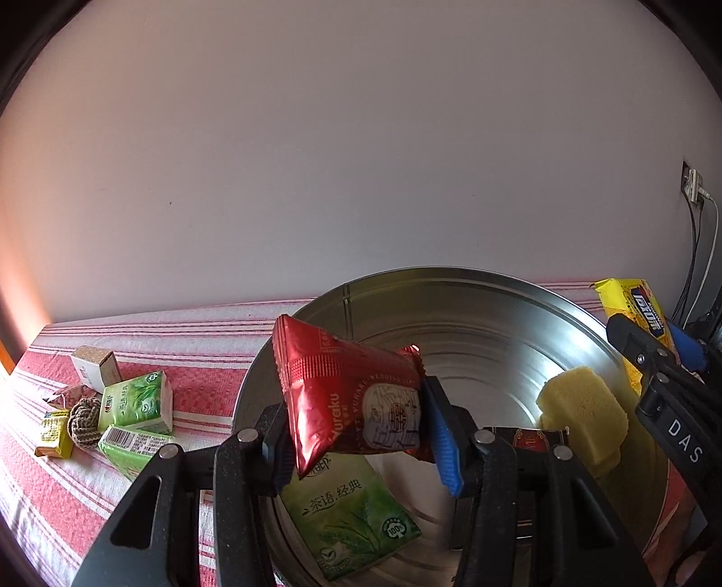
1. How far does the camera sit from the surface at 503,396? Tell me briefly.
Close to 19.4 centimetres.
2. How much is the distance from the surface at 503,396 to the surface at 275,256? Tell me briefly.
Straight line: 26.7 centimetres.
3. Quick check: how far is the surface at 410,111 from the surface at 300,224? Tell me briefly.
Estimated: 16.4 centimetres.
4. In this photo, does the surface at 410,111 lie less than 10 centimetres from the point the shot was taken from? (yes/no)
no
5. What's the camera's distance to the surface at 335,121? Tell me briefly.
I'd say 22.1 centimetres.
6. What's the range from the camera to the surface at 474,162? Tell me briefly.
Looks like 25.0 centimetres.
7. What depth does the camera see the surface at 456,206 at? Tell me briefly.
That's 27.9 centimetres.
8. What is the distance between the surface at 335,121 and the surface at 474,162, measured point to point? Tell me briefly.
About 15.0 centimetres, straight-line.
